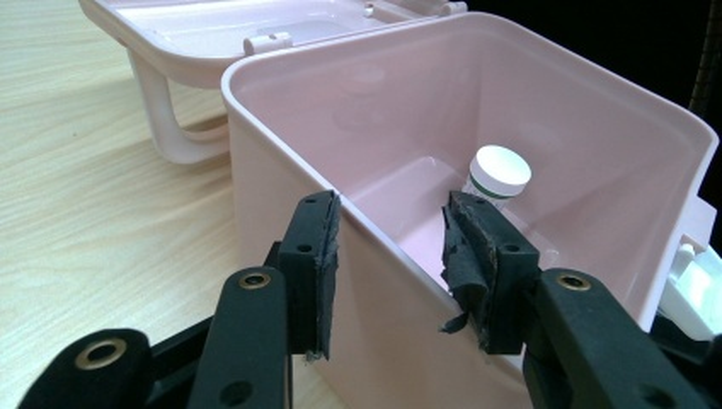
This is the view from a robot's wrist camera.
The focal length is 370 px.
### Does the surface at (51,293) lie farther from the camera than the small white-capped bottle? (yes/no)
no

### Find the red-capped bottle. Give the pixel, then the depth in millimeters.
This photo doesn't show any red-capped bottle.

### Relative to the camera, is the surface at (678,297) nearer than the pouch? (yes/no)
The camera can't see the pouch from here.

